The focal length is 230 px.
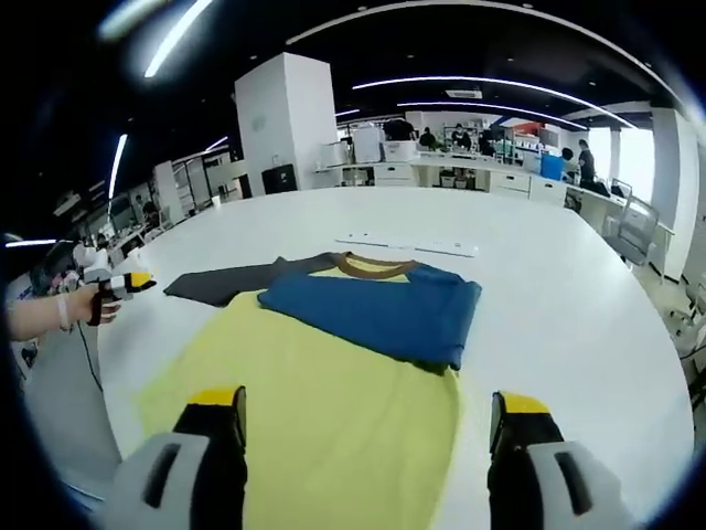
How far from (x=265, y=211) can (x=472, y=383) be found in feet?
3.139

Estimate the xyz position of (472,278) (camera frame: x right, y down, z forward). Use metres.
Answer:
(0.166, -0.004, 0.333)

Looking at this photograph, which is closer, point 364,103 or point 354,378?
point 354,378

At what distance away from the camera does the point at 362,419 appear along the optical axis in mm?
175

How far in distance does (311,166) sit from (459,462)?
2.974 m

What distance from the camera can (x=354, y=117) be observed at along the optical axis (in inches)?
207.05

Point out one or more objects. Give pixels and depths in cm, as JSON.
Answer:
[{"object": "dark sleeve", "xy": [226, 285], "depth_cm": 39.3}, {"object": "flat white strip", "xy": [408, 245], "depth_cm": 44.5}]

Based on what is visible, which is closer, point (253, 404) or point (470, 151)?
point (253, 404)

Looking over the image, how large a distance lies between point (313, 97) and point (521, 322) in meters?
3.232

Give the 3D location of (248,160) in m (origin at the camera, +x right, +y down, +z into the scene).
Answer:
(-1.602, -1.659, 2.584)

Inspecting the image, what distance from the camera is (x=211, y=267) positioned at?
0.477 metres

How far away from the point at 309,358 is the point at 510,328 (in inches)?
9.36

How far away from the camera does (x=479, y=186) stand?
3890 mm

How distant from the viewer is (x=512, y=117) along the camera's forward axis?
4.163 metres

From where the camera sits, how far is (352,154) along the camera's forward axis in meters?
2.260

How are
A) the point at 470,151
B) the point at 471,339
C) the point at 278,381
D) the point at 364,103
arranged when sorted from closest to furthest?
the point at 278,381, the point at 471,339, the point at 470,151, the point at 364,103

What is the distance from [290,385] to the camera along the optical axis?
20.8 cm

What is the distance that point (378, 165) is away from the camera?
2.104 metres
